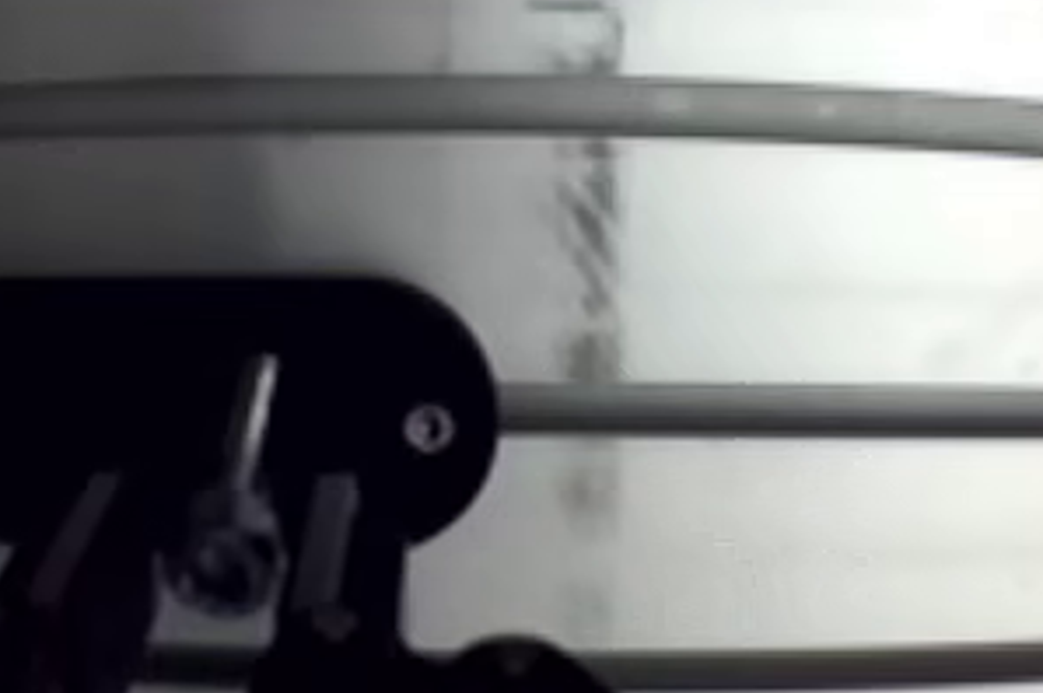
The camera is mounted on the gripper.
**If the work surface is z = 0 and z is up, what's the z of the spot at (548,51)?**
0 mm

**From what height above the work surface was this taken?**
213 mm

